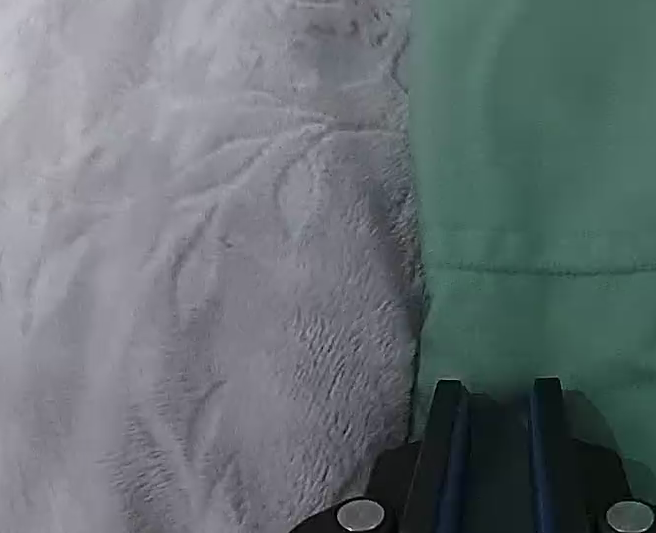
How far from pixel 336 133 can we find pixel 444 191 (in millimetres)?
35

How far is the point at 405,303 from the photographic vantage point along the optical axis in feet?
0.40

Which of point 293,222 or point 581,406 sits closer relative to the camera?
point 581,406

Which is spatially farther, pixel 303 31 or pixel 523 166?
pixel 303 31

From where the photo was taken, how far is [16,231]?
0.18 metres

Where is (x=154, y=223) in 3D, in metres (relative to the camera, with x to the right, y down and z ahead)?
(-0.047, -0.011, 0.158)

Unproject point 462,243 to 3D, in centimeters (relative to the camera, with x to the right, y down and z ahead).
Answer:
(2.7, -0.4, 11.8)

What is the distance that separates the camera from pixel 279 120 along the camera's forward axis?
15.4 cm

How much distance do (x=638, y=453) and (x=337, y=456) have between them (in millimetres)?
57

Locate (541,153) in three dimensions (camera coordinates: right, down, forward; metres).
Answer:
(0.042, -0.023, 0.115)

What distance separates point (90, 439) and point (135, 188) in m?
0.07

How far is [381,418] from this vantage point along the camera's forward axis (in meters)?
0.12

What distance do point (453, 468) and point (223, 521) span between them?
5.8 centimetres

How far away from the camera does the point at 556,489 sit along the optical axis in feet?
0.26

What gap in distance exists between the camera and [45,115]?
202mm

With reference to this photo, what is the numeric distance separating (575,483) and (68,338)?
133 millimetres

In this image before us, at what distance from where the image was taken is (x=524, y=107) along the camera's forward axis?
11.8 cm

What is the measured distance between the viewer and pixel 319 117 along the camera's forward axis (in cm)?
14.9

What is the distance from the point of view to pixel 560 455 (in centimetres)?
8.7

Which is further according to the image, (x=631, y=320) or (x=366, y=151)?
(x=366, y=151)

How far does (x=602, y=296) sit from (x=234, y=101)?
11.0cm
